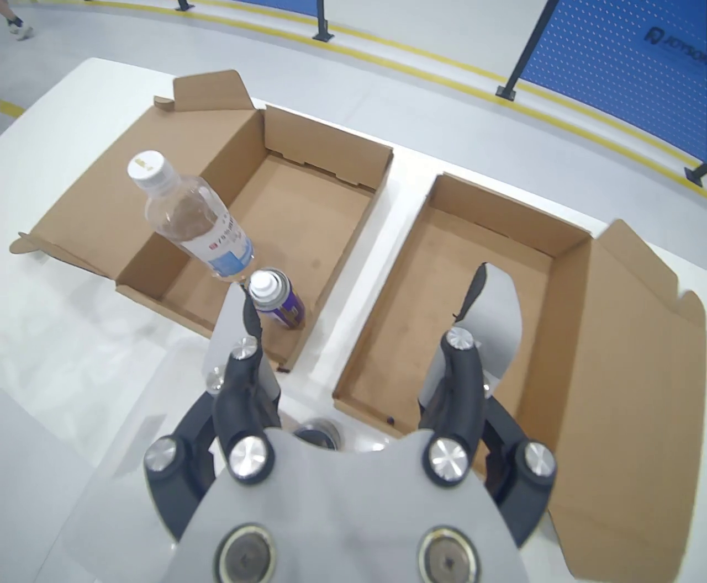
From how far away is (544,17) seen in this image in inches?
55.11

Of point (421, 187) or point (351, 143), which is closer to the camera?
point (351, 143)

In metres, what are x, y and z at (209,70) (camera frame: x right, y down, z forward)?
(-1.080, -1.561, 1.869)

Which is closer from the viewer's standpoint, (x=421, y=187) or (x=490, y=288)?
(x=490, y=288)

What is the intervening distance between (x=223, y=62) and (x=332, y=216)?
2.382 meters

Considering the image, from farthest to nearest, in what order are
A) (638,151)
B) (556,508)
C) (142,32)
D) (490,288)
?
(142,32)
(638,151)
(556,508)
(490,288)

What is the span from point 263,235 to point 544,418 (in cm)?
40.7

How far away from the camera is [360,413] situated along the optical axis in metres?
0.239

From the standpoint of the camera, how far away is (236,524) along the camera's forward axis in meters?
0.047

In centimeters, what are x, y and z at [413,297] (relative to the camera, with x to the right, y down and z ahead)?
(8.0, 2.3, 35.5)

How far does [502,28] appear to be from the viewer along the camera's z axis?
5.083ft

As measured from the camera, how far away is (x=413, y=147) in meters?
1.590

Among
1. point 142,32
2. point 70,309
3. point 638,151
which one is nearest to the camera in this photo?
point 70,309

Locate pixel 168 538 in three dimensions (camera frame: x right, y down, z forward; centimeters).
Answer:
(-17.9, 25.0, 22.9)

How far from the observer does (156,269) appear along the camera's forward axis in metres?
0.323

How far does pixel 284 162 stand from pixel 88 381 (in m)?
0.406

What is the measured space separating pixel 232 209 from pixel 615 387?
53.3cm

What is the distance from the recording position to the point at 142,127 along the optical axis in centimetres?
44.7

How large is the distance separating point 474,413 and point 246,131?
1.471 ft

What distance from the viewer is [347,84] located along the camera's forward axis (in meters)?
1.817

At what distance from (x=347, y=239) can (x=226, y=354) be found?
0.308 m

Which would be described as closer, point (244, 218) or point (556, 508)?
point (556, 508)

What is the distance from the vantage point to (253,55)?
1.939 m
